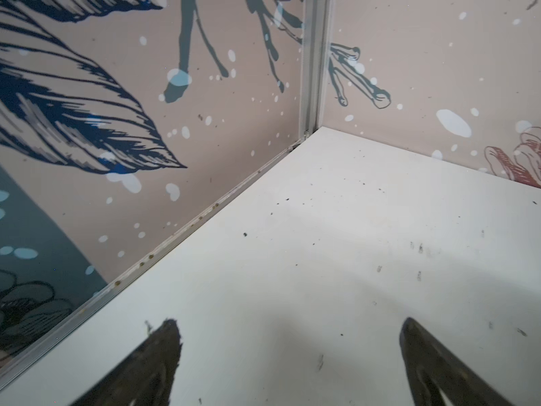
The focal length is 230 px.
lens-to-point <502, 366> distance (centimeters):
17
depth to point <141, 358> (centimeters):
8
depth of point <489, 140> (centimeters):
35
